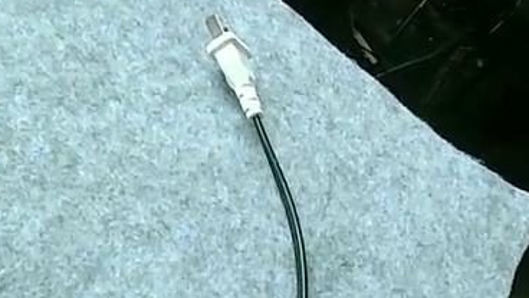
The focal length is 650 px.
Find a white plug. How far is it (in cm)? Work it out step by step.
Location: (230, 52)
Edge pixels: (207, 17), (261, 105)
Apparent size = √((261 − 207)² + (105 − 17)²) = 103 px
Real size ≈ 5.0 cm
Depth = focal length × real size / apparent size = 650 × 5.0 / 103 = 31.6 cm
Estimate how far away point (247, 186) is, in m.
0.284
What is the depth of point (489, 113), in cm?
153.7
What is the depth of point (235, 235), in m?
0.267
